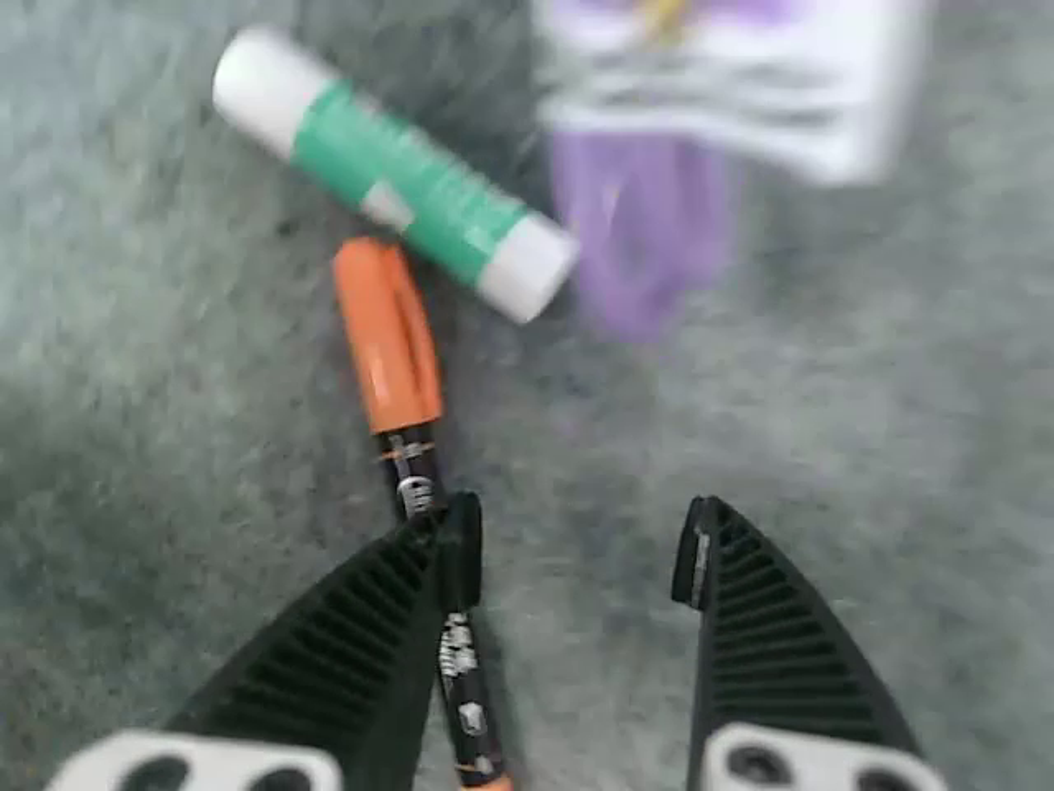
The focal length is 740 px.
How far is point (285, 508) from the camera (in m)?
0.17
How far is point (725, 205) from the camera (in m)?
0.17
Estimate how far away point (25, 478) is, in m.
0.17
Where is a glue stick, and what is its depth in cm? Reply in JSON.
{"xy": [275, 91], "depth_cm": 15.7}
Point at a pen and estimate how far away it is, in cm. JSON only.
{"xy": [389, 338], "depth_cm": 16.0}
